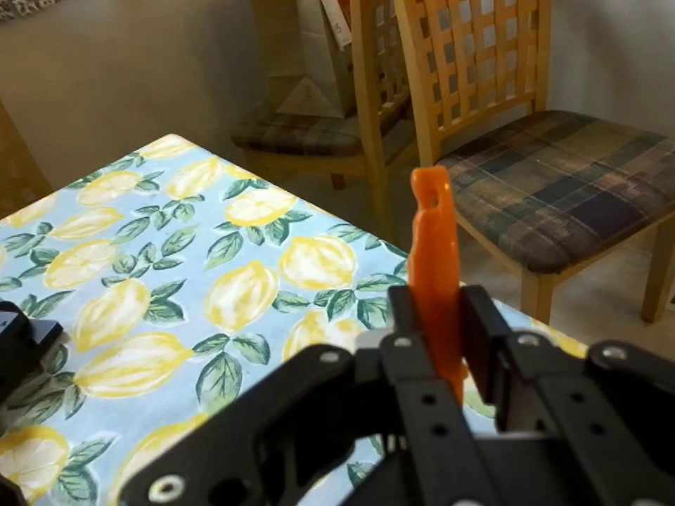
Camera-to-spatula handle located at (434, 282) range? 15.8 cm.
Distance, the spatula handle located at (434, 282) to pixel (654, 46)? 128.3 cm.
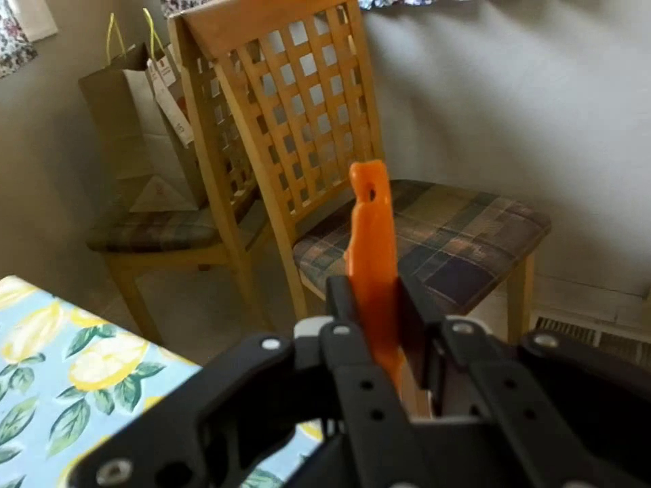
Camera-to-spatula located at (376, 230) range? 16.2 cm.
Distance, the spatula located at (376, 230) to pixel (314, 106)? 103.6 cm.
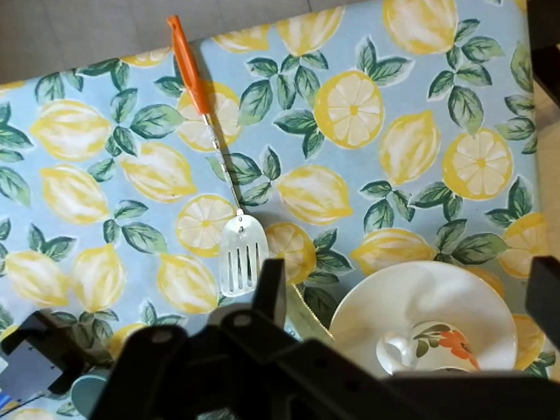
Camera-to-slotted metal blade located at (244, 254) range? 52.0 cm.
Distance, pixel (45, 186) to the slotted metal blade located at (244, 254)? 24.8 cm.
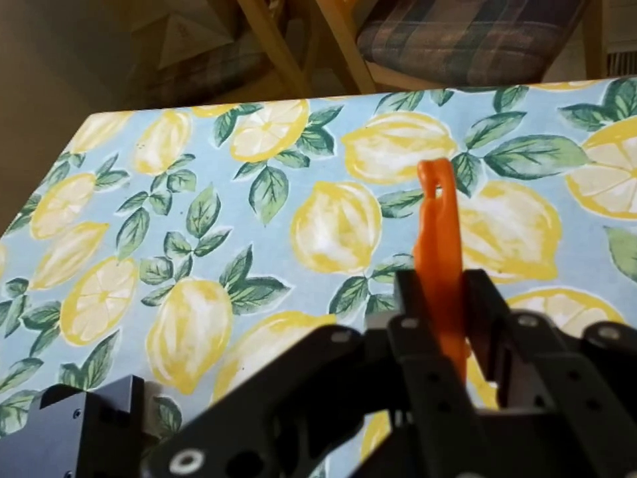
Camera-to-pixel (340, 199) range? 35.1 cm.
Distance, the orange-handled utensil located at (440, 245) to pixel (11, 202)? 142.7 cm.
